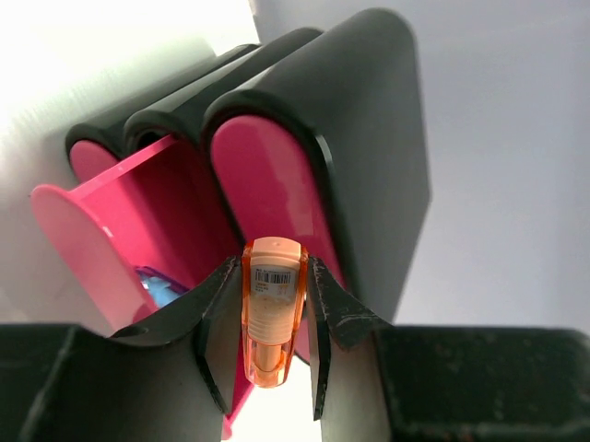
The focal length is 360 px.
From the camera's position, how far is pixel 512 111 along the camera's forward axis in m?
0.372

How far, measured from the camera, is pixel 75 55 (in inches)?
9.40

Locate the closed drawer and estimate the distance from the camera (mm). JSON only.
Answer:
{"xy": [268, 184], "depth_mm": 166}

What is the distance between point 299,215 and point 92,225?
8.6cm

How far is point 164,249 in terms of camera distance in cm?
21.5

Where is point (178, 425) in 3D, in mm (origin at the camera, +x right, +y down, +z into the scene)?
(-20, 37, 67)

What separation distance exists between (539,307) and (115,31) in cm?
57.0

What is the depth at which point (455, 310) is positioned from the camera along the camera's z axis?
54.5cm

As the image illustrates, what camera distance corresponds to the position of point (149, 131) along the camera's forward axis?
18.4 centimetres

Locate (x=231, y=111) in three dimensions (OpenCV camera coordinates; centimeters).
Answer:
(-2.4, -4.8, 15.4)

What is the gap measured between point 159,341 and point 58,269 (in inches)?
8.37

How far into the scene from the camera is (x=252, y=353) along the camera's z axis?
15.5 cm

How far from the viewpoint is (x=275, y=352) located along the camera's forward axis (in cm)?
15.2

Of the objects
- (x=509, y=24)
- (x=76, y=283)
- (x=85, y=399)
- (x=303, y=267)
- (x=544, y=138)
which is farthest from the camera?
(x=544, y=138)

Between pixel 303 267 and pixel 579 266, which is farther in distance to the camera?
pixel 579 266

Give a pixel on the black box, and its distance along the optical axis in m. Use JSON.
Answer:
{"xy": [369, 138], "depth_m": 0.191}

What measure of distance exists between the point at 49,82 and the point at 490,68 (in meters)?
0.385

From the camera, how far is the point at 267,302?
13.9 centimetres

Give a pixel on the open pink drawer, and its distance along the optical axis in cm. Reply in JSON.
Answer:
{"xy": [139, 222], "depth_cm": 19.9}

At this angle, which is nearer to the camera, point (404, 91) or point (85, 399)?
point (85, 399)
